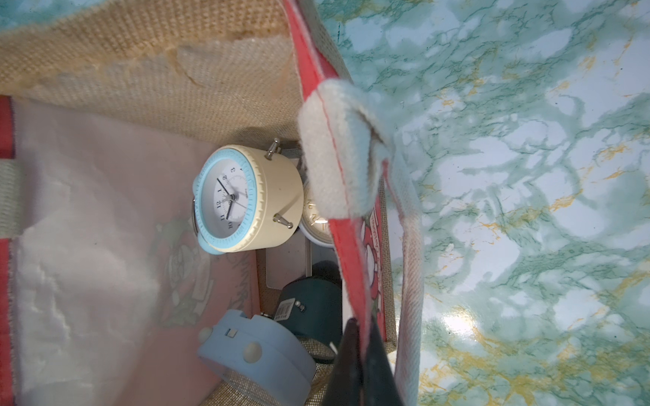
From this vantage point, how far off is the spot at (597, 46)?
237 mm
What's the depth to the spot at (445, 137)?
281 mm
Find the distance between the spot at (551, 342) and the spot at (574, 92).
254 mm
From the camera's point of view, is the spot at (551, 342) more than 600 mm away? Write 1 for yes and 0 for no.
0
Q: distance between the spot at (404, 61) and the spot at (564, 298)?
307 mm
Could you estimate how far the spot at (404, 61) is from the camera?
292 mm
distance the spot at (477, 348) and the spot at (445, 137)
228 mm
